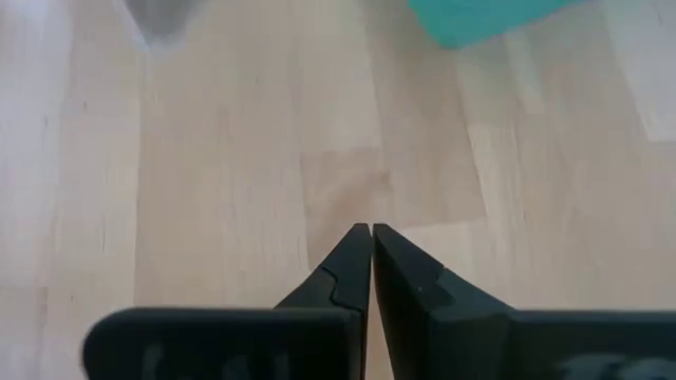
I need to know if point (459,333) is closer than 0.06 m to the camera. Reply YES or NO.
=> YES
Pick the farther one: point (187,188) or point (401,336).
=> point (187,188)
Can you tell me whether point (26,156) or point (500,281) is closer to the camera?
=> point (500,281)
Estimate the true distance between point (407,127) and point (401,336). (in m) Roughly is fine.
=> about 0.14 m
